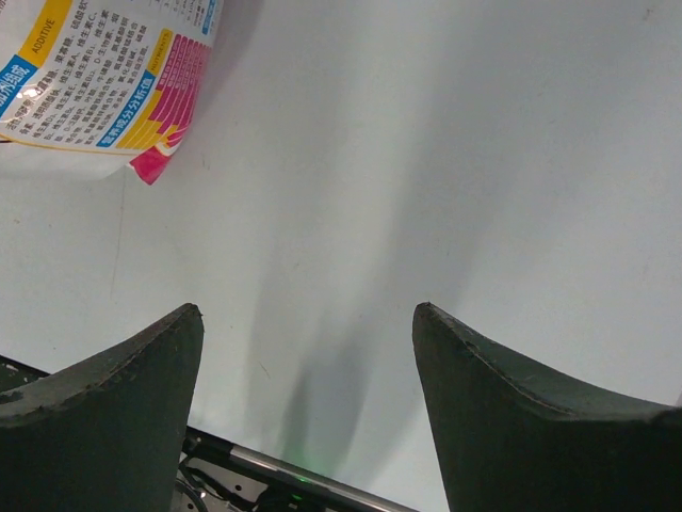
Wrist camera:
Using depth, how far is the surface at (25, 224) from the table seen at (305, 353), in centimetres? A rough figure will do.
27
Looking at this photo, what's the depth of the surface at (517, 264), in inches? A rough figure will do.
13
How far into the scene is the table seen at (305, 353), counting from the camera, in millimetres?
362
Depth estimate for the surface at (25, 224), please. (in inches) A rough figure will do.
15
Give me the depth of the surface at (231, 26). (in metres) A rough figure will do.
0.31
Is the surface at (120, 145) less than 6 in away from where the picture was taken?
nope
